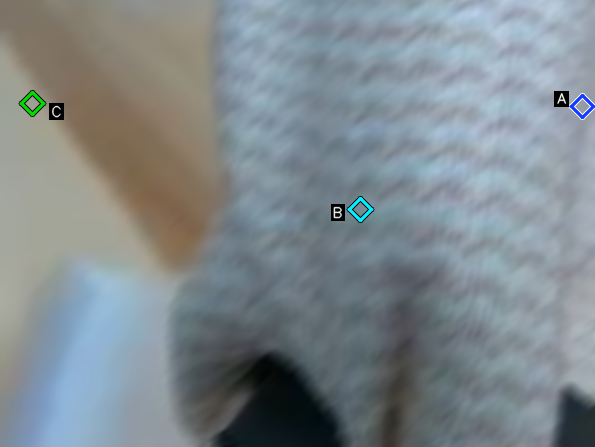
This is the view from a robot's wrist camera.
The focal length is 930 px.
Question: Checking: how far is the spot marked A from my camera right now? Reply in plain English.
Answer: Its depth is about 0.082 m.

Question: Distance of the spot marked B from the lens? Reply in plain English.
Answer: Around 0.079 m.

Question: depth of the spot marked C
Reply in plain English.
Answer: 0.362 m, roughly.

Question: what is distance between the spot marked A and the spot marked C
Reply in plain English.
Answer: Looks like 0.310 m.

